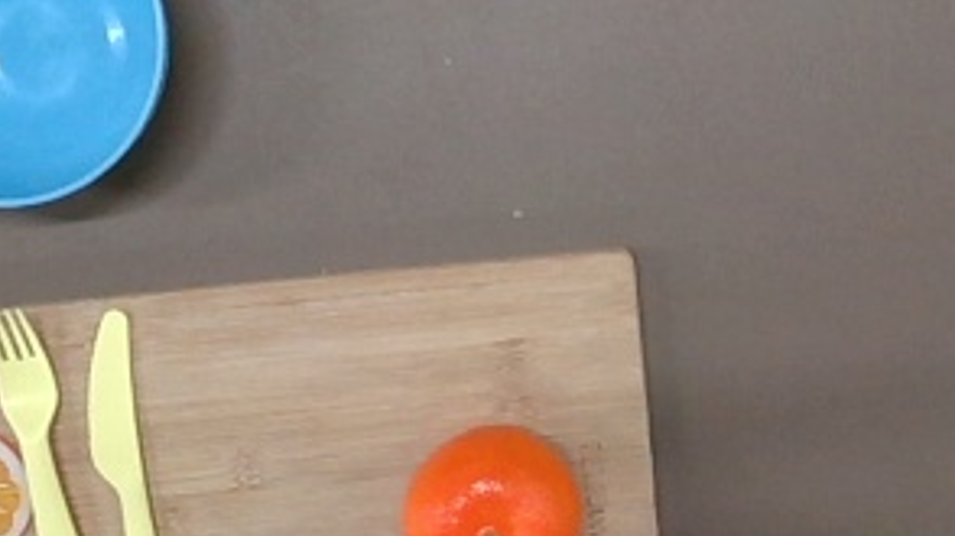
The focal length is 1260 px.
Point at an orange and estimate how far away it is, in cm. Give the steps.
Pixel: (492, 514)
Edges: (404, 516), (583, 516)
Span in pixels = 583 - 404 = 179 px
Actual span ≈ 7.2 cm
Depth = focal length * actual span / span in pixels = 1260 * 7.2 / 179 = 50.7 cm
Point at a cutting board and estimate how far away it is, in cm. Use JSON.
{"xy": [297, 401], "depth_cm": 55.7}
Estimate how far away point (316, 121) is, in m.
0.554
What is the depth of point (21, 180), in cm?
52.6
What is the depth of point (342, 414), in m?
0.558
